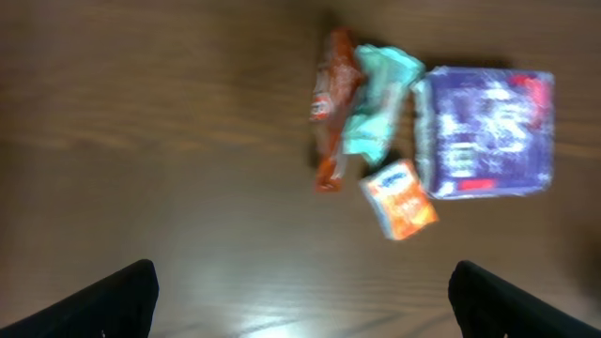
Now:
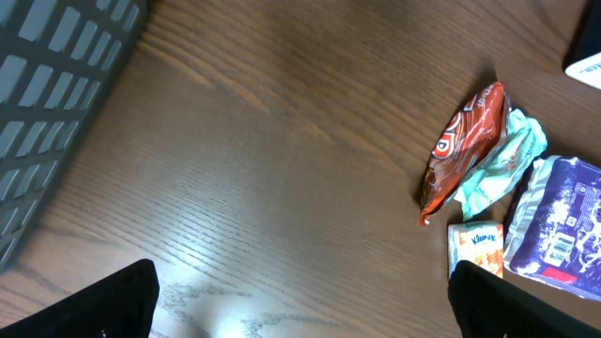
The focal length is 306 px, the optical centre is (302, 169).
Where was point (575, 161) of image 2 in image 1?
[444, 70]
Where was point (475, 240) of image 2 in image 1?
[385, 184]
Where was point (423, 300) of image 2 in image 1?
[371, 262]
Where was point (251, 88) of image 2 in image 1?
[111, 132]
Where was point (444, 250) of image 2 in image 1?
[367, 205]
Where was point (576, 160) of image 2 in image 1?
[445, 68]
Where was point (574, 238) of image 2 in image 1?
[470, 143]
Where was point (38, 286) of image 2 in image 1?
out of view
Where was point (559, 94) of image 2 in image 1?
[413, 15]
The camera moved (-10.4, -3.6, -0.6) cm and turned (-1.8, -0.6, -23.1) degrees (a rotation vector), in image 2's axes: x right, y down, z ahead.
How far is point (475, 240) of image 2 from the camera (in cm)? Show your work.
Same point in image 1: (385, 184)
Lens distortion: small
Without the rotation = (385, 184) rotated by (1.8, 0.6, 23.1) degrees = (377, 207)
Parallax in x = 377 - 475 = -98 px
Pixels from centre = 377 - 302 = 75 px
Depth = (focal length × move right - pixels from centre × move ahead) / parallax = (306 × (-10.4) - 75 × (-0.6)) / (-98) = (-3182.4 - (-45)) / (-98) = -3137.4 / (-98) = 32.0 cm
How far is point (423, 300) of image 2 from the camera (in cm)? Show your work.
Same point in image 1: (371, 262)
Lens distortion: small
Without the rotation = (371, 262) rotated by (1.8, 0.6, 23.1) degrees = (334, 272)
Parallax in x = 334 - 423 = -89 px
Pixels from centre = 334 - 302 = 32 px
Depth = (focal length × move right - pixels from centre × move ahead) / parallax = (306 × (-10.4) - 32 × (-0.6)) / (-89) = (-3182.4 - (-19.2)) / (-89) = -3163.2 / (-89) = 35.5 cm
